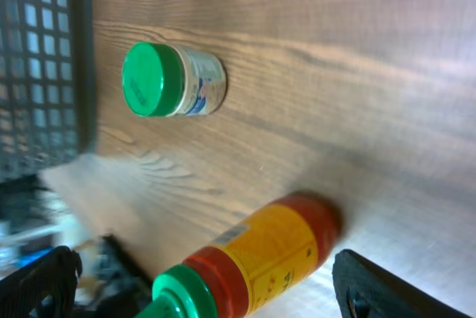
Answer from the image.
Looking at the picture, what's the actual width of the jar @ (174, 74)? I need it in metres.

About 0.062 metres.

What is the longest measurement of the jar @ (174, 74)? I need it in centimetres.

Looks like 10.0 centimetres.

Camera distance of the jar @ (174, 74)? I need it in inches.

Roughly 9.6 inches from the viewpoint.

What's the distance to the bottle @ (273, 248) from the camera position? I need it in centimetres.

Maybe 18.1 centimetres.

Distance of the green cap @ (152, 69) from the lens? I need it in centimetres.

It's 24.3 centimetres away.

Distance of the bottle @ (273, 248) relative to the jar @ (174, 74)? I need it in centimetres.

Roughly 15.9 centimetres in a straight line.

